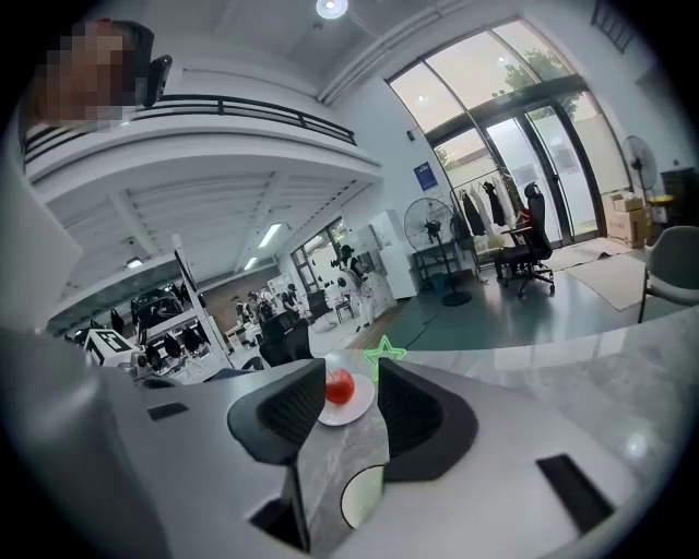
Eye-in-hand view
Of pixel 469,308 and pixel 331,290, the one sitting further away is pixel 331,290.
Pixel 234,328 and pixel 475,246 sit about 590cm from each other.
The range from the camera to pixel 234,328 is 382cm.
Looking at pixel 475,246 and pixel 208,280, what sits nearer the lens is pixel 475,246.
